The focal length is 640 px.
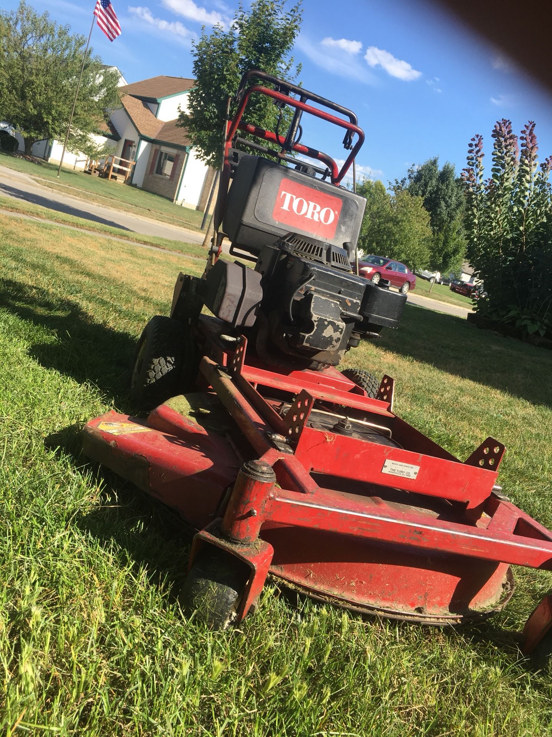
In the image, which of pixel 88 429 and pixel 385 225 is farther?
pixel 385 225

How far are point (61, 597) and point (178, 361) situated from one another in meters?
2.09

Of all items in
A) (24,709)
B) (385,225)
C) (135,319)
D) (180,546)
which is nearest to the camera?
(24,709)

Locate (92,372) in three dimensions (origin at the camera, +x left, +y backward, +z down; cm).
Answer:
(128, -445, 3)

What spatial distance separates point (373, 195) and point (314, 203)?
39577 millimetres

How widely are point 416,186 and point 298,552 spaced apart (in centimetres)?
5628

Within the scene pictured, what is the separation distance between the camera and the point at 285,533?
2494mm

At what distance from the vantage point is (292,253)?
3.79 m

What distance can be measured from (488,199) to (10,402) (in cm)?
1475

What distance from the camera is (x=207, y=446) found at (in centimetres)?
297

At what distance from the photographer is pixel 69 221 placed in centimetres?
1340

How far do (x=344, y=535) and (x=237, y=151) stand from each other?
3.22 meters

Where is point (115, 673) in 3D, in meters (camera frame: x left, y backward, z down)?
(0.48, -1.89, 0.91)

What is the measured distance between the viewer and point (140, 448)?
2691mm

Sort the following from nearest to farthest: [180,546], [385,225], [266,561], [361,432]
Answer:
[266,561] < [180,546] < [361,432] < [385,225]

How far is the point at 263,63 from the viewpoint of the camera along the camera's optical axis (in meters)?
15.0

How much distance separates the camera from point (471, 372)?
9883 millimetres

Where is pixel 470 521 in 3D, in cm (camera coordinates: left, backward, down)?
(-96, -313, 75)

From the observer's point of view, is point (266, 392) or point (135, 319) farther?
point (135, 319)

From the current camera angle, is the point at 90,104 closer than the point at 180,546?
No

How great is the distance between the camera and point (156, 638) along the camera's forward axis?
2.09m

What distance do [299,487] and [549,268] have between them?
46.8ft

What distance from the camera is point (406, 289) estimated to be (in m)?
28.8
